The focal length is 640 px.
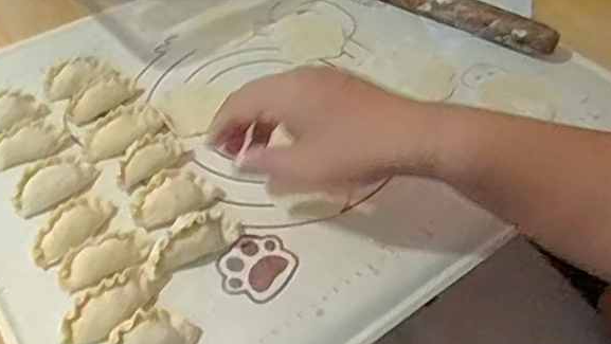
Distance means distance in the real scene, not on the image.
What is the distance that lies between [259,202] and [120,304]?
117 mm

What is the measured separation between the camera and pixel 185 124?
0.500 m

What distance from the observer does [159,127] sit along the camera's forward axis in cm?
49.0

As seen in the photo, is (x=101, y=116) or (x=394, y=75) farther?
(x=394, y=75)

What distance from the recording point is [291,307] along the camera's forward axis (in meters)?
0.402

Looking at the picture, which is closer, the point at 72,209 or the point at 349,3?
the point at 72,209

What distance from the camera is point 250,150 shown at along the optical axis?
0.392 m

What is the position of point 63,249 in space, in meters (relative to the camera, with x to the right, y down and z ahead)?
(-0.156, 0.049, 0.416)

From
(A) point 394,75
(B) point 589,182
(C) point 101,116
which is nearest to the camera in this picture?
(B) point 589,182

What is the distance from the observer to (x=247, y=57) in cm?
55.4

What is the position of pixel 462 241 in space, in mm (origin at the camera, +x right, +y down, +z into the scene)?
(106, 47, 438)

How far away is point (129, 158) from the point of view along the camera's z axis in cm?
45.6

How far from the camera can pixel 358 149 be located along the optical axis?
36.8cm

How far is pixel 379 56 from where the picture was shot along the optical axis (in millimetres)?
577

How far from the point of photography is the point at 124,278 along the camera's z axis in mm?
395

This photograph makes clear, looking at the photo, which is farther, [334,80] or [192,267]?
[192,267]

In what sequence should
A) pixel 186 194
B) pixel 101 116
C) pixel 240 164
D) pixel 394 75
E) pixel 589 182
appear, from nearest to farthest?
1. pixel 589 182
2. pixel 240 164
3. pixel 186 194
4. pixel 101 116
5. pixel 394 75

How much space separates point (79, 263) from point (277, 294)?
12.5 cm

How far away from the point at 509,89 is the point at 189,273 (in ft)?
1.011

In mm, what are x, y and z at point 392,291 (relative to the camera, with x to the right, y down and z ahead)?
(55, 75, 412)

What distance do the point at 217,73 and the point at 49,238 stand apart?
0.654 ft

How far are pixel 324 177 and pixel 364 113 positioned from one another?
0.049 metres

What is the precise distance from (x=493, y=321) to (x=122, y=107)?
2.122 feet
